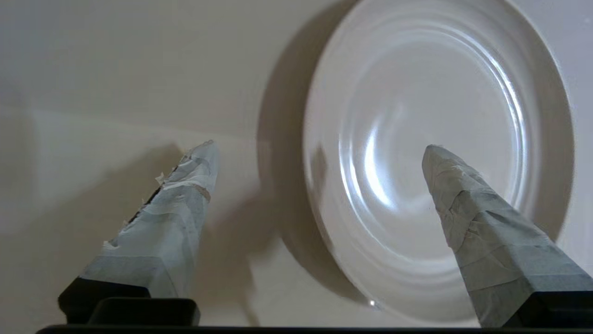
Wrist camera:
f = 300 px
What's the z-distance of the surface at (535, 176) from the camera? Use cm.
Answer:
21.9 cm
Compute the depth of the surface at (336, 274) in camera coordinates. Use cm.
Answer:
18.1 cm
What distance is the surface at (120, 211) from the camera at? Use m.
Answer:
0.140 m
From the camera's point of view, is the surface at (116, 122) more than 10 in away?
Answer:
no
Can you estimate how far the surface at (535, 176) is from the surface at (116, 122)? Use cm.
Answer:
27.2 cm
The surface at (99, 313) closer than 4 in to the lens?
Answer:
yes
